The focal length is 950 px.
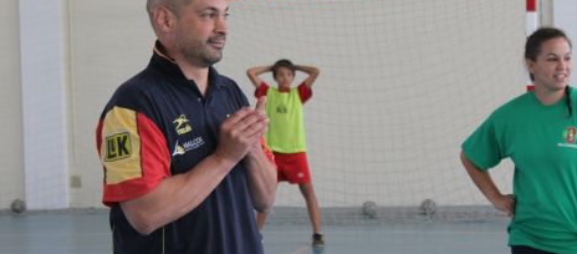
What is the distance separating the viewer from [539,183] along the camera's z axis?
3851 millimetres

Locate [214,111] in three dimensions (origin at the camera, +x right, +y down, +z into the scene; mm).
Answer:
(-192, -40, 2461)

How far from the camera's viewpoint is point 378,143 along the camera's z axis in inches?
482

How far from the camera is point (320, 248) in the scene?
8.87 m

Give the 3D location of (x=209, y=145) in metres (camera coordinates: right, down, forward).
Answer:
(-0.20, 0.05, 2.41)

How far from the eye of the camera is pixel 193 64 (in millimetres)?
2444

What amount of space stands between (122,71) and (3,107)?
1.78 m

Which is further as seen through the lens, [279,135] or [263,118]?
[279,135]

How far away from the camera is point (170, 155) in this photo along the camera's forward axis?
2363 mm

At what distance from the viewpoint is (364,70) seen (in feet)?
40.3

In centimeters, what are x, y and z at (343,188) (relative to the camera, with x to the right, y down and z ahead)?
(71, 79, 1226)

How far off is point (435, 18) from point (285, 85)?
321 centimetres

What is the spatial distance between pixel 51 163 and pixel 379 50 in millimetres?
4631

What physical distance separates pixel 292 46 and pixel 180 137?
1002 centimetres

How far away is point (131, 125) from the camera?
231cm

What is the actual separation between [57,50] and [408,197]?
16.5 ft

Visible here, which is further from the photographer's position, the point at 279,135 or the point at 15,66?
the point at 15,66

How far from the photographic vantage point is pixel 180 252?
7.84 ft

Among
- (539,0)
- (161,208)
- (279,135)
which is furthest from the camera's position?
(539,0)

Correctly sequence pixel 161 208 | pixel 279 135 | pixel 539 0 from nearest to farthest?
1. pixel 161 208
2. pixel 279 135
3. pixel 539 0

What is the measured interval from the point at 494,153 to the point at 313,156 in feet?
27.1

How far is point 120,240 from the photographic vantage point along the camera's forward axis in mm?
2443

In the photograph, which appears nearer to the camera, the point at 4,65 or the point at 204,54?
the point at 204,54
